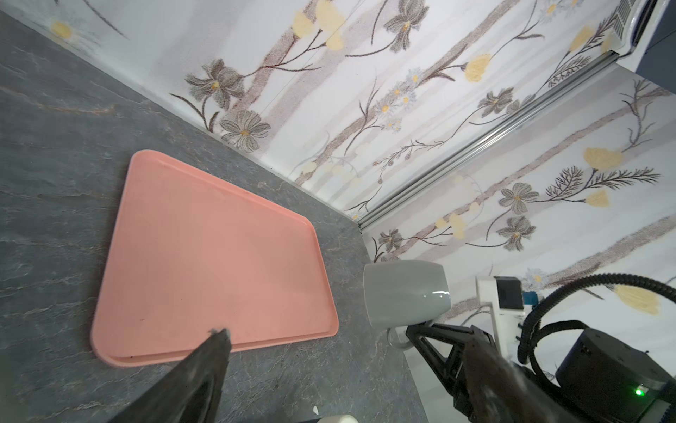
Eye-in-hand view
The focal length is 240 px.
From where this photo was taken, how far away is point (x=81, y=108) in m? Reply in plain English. Point (x=81, y=108) is at a depth of 0.305 metres.
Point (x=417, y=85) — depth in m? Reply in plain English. The camera sees point (x=417, y=85) at a depth of 0.628 metres.
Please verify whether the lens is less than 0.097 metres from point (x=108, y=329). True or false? False
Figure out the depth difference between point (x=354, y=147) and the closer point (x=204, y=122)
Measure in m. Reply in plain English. The extra depth of point (x=354, y=147) over point (x=204, y=122) is 0.205 metres.
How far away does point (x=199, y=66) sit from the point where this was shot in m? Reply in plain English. Point (x=199, y=66) sits 0.438 metres from the camera.
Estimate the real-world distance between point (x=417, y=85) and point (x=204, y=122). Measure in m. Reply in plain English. A straight line from point (x=417, y=85) to point (x=204, y=122) would be 0.527 metres long.
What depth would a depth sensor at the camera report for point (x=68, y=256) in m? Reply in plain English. Along the camera's viewing axis, point (x=68, y=256) is 0.226 metres out.
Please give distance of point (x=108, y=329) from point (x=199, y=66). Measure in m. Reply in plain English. The Euclidean distance from point (x=108, y=329) to point (x=199, y=66) measures 0.417 metres.
